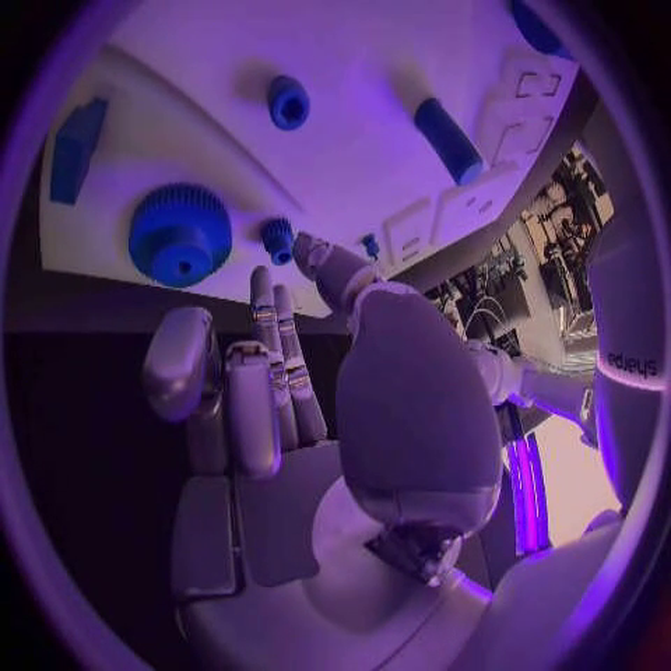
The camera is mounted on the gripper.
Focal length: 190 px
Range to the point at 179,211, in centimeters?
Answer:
6.5 cm.
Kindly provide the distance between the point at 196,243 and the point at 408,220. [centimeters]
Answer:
18.1 cm.
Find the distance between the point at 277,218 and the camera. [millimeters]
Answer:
119 mm.
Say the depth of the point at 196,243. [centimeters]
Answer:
7.8 cm.
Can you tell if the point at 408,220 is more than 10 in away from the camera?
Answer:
No.
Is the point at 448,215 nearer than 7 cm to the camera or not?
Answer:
No.
